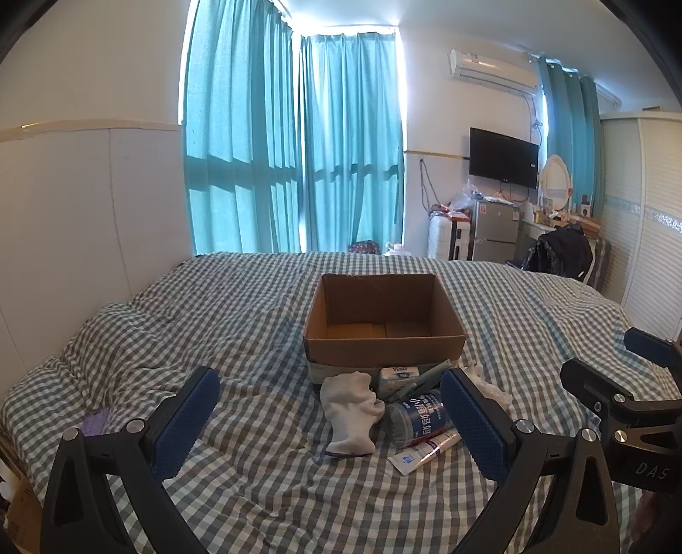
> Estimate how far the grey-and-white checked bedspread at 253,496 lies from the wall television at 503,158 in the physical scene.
They're about 2596 millimetres apart.
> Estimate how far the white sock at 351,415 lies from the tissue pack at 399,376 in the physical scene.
They're about 78 millimetres apart.
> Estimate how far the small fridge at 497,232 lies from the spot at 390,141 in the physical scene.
They're about 1201 millimetres apart.
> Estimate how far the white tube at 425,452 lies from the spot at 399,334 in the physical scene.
They're about 257 millimetres apart.
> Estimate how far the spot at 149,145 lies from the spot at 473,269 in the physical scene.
They're about 1022 millimetres apart.
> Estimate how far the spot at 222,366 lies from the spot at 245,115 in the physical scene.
They're about 1370 millimetres apart.
